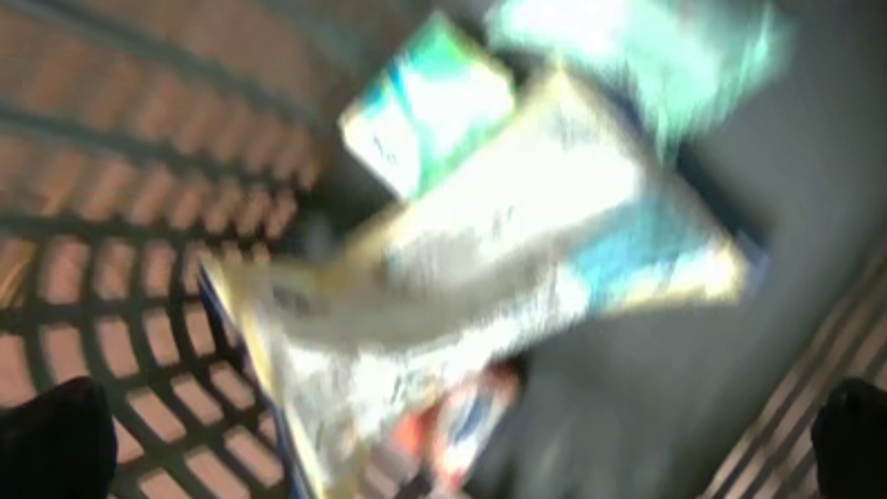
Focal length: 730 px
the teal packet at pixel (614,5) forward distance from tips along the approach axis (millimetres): 286
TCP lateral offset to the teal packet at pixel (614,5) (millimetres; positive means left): -78
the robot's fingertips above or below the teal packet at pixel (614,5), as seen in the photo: below
